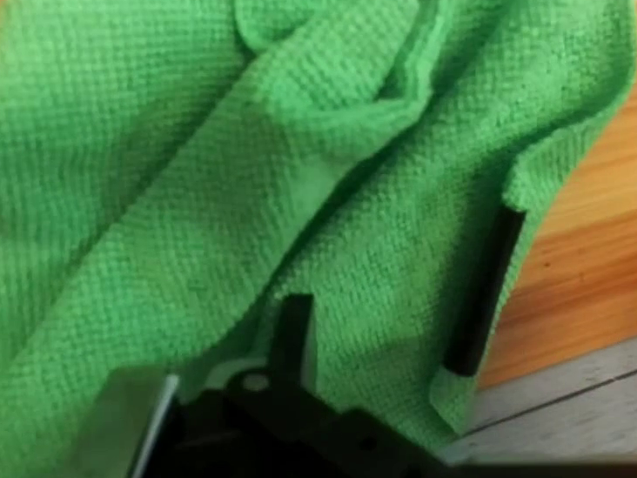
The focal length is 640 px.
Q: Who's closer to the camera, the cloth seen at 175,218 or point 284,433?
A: point 284,433
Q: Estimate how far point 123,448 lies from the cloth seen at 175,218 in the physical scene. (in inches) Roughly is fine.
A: 2
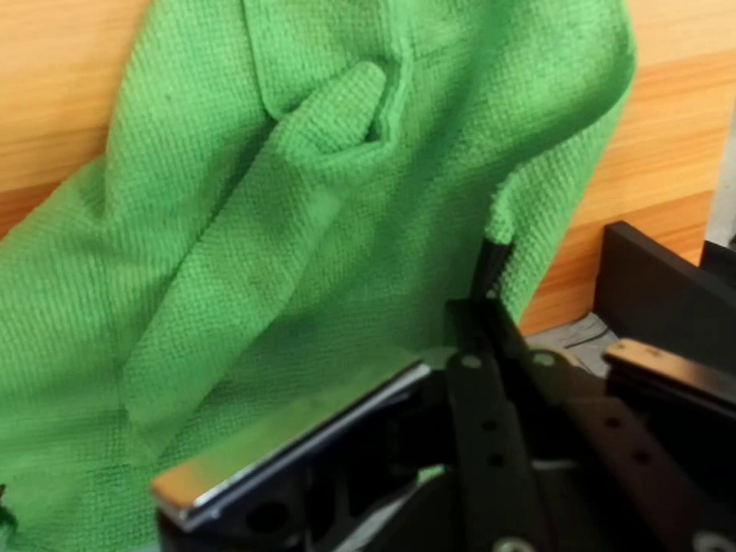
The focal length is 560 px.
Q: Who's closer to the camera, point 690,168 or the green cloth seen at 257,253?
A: green cloth seen at 257,253
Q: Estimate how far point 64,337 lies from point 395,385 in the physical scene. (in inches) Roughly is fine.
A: 4
